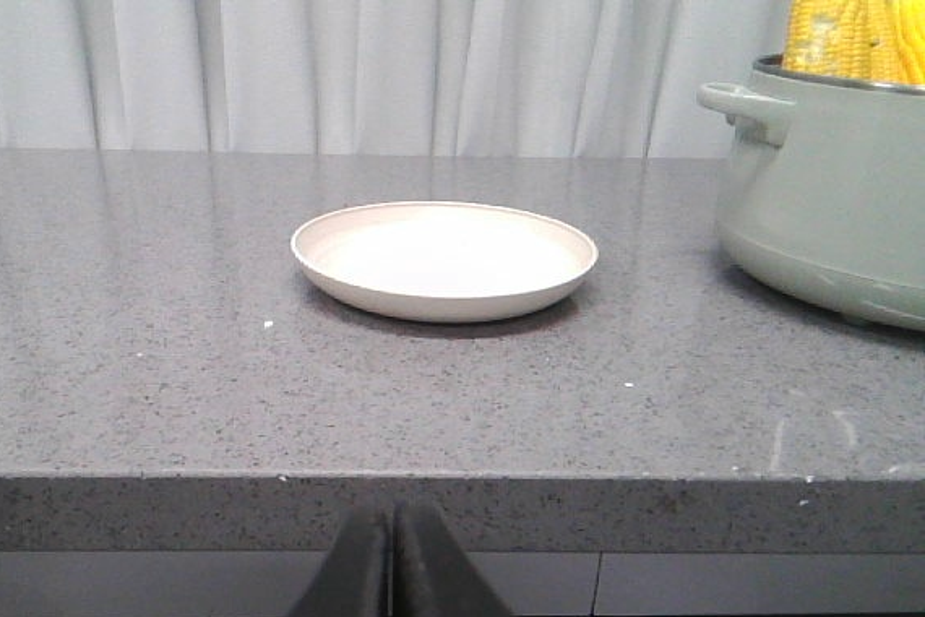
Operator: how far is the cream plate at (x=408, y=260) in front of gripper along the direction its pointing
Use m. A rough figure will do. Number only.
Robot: 0.44
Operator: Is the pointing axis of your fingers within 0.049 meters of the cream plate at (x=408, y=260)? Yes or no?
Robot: no
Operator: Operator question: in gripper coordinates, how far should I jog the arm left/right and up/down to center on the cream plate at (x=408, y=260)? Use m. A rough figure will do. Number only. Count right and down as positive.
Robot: (0.02, 0.07)
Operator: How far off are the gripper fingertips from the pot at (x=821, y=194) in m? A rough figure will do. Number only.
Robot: 0.42
